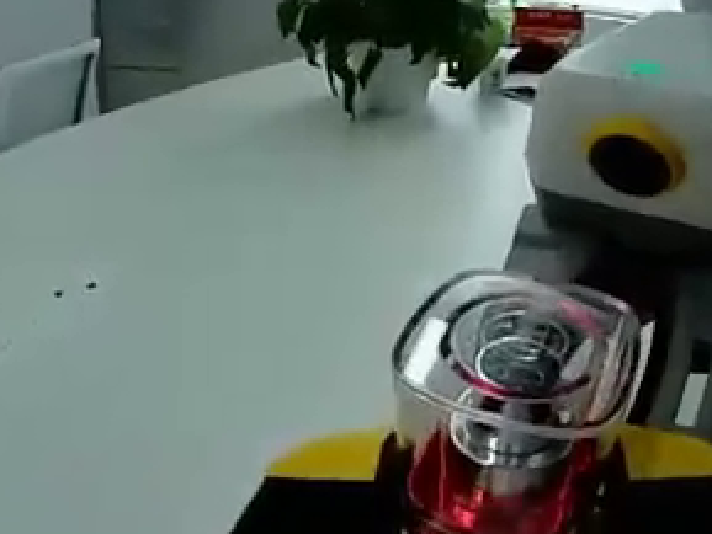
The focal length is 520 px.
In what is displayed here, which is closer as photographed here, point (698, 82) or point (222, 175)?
point (698, 82)

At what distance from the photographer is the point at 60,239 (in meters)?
0.491

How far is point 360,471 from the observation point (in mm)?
99

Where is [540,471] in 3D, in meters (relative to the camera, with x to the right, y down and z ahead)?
(0.030, 0.037, 0.082)

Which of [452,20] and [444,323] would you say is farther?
[452,20]

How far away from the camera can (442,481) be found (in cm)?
9.0

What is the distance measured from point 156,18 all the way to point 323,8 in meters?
2.826

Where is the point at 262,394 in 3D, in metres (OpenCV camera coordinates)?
(-0.060, 0.078, 0.310)

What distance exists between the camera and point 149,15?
3.002 meters

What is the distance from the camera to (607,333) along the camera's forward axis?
0.289ft

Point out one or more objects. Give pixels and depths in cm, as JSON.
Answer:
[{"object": "skincare bottle", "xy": [503, 456], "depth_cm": 8.3}, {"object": "large white round table", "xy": [151, 271], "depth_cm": 43.5}, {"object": "potted plant", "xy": [395, 11], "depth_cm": 72.2}]

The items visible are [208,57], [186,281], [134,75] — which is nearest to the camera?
[186,281]

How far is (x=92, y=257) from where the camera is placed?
0.461m

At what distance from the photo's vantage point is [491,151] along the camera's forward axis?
678mm

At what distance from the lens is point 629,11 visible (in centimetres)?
179.5

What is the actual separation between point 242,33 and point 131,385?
2.818m

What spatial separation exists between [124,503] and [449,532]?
0.221 meters

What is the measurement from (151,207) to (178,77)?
2928 mm
